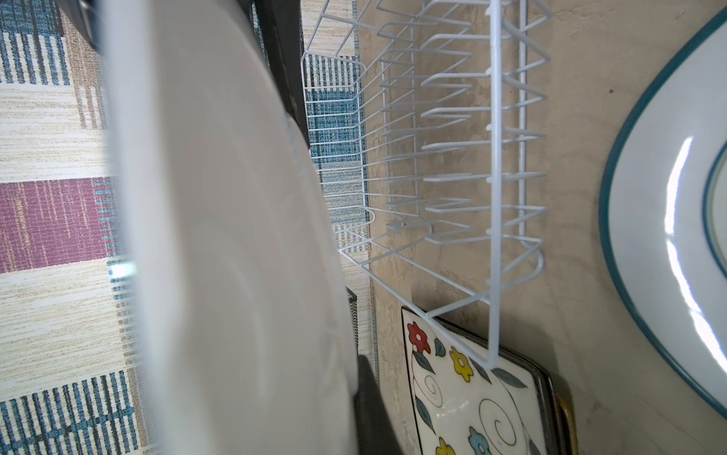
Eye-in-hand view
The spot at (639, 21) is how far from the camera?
17.0 centimetres.
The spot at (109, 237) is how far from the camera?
44.3 centimetres.
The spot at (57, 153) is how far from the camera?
39.7 centimetres.
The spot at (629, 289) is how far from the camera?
16.2 centimetres.
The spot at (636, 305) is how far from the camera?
16.0 centimetres.
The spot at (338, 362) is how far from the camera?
7.9 centimetres.
